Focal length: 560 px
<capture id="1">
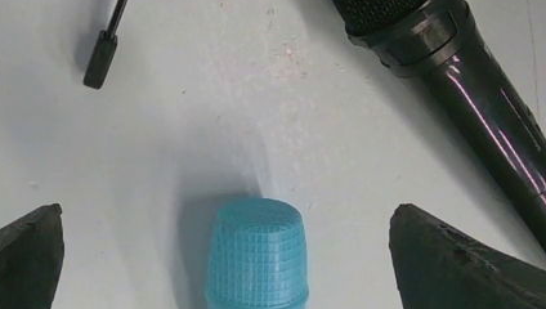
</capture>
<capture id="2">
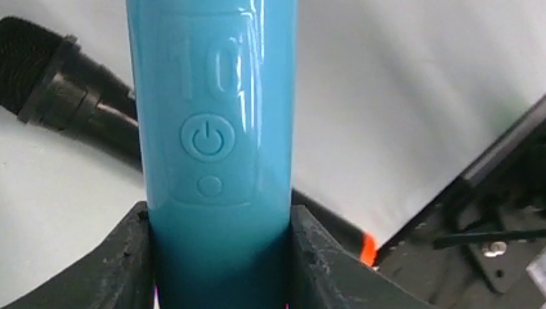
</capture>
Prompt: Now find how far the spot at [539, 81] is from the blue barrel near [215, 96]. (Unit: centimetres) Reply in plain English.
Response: The blue barrel near [215, 96] and the spot at [539, 81] are 40.8 centimeters apart.

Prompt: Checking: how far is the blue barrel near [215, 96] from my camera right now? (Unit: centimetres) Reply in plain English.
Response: The picture puts the blue barrel near [215, 96] at a depth of 10.1 centimeters.

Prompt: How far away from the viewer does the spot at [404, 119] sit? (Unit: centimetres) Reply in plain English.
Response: The spot at [404, 119] sits 38.9 centimeters from the camera.

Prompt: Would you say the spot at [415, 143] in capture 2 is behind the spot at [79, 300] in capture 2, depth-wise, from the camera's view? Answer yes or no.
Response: Yes.

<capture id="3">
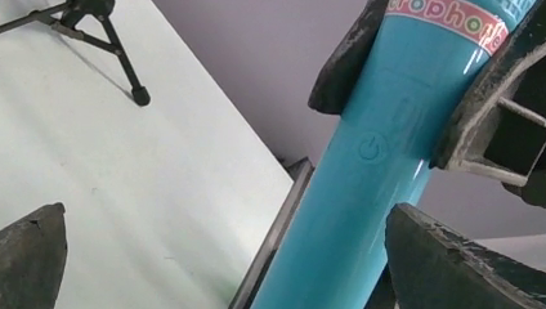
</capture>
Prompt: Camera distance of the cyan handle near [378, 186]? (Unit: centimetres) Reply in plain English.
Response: Looking through the camera, the cyan handle near [378, 186] is about 16.5 centimeters away.

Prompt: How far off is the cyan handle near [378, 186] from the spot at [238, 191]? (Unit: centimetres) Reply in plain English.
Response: The spot at [238, 191] and the cyan handle near [378, 186] sit about 49.9 centimeters from each other.

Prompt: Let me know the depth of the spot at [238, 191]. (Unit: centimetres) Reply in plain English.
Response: In camera coordinates, the spot at [238, 191] has a depth of 65.7 centimeters.

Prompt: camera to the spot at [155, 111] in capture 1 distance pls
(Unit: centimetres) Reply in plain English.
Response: As far as I can tell, the spot at [155, 111] in capture 1 is 23.3 centimeters from the camera.

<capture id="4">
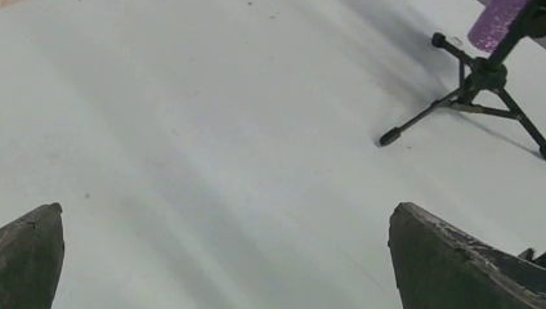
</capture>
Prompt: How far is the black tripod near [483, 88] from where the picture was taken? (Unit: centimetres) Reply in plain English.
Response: In this image, the depth of the black tripod near [483, 88] is roughly 57.9 centimeters.

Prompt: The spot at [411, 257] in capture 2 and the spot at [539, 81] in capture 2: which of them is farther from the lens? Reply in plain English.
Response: Of the two, the spot at [411, 257] in capture 2 and the spot at [539, 81] in capture 2, the farther is the spot at [539, 81] in capture 2.

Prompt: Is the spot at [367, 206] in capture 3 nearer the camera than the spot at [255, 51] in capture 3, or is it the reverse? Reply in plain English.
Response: In the depth comparison of the spot at [367, 206] in capture 3 and the spot at [255, 51] in capture 3, the closer one is the spot at [367, 206] in capture 3.

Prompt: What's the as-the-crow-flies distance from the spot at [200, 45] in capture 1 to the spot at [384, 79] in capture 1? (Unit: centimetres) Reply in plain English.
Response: As the crow flies, the spot at [200, 45] in capture 1 to the spot at [384, 79] in capture 1 is 9.1 centimeters.

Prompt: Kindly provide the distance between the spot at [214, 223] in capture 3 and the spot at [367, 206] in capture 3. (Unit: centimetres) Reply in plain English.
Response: Straight-line distance, the spot at [214, 223] in capture 3 to the spot at [367, 206] in capture 3: 43.8 centimeters.

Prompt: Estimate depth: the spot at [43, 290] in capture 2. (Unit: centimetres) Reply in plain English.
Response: The estimated depth of the spot at [43, 290] in capture 2 from the camera is 8.7 centimeters.

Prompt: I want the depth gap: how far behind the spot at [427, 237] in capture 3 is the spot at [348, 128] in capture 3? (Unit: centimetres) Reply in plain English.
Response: The spot at [348, 128] in capture 3 is more remote from the camera than the spot at [427, 237] in capture 3 by 5.0 centimeters.

